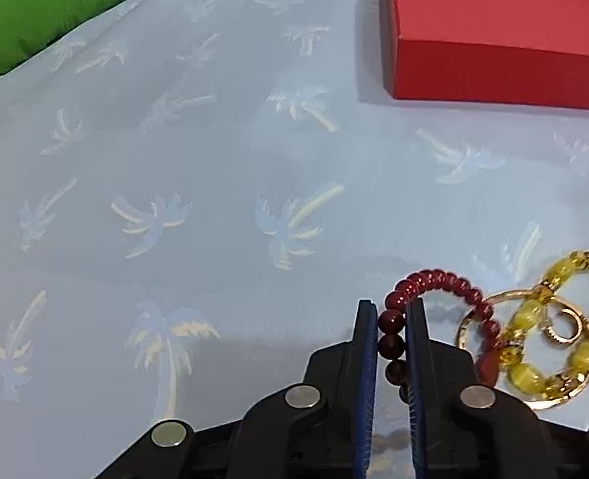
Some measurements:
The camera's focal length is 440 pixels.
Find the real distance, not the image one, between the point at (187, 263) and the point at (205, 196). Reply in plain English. approx 4 cm
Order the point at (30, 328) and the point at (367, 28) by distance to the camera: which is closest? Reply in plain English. The point at (30, 328) is the nearer one.
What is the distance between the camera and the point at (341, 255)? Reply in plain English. Somewhere near 20 cm.
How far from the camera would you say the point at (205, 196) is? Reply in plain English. It's 23 cm away.
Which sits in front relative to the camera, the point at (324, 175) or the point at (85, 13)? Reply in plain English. The point at (324, 175).
